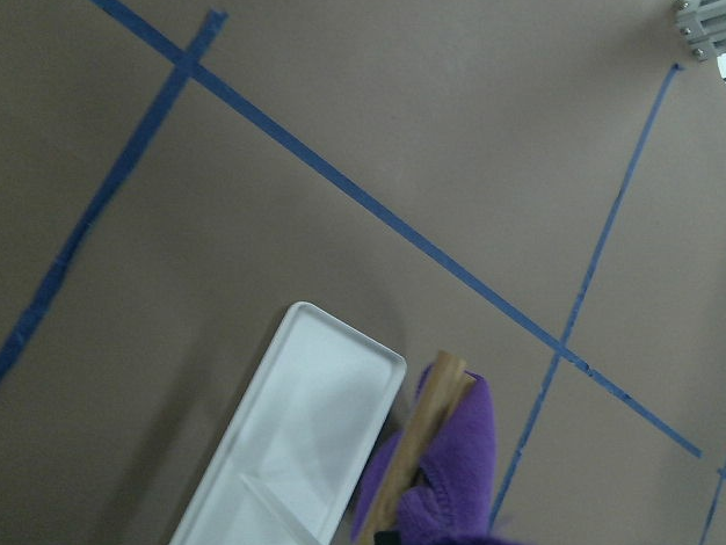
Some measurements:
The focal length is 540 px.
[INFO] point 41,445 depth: 29.7 cm.
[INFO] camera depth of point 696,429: 67.3 cm.
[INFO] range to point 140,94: 31.2 cm.
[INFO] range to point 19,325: 28.8 cm.
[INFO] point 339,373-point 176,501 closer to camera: Point 176,501.
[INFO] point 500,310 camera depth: 47.7 cm.
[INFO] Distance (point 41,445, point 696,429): 71.2 cm.
